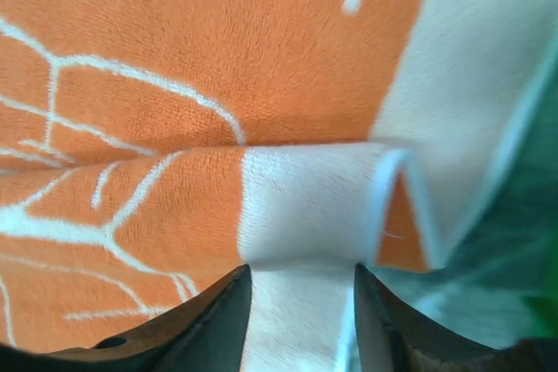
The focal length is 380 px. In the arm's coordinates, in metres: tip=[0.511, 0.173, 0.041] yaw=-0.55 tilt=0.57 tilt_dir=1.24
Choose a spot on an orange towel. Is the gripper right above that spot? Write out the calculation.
Orange towel: pixel (139, 104)
Spot straight below the gripper: (304, 267)
Error right in the image ~ -0.070 m
Error up in the image ~ 0.065 m
Image right, in the arm's axes = (cos(yaw), sin(yaw)) = (cos(-0.55), sin(-0.55)) = (0.853, -0.523)
Image up, in the arm's axes = (-sin(yaw), cos(yaw)) = (0.523, 0.853)
Move = error right * image right + error up * image up = -0.070 * (0.853, -0.523) + 0.065 * (0.523, 0.853) = (-0.026, 0.092) m
Goal = tip + move = (0.511, 0.173) + (-0.026, 0.092) = (0.485, 0.265) m
Distance to move = sqrt((-0.026)**2 + 0.092**2) = 0.096 m
Lined up (within 0.02 m)? 0.096 >= 0.02, so no
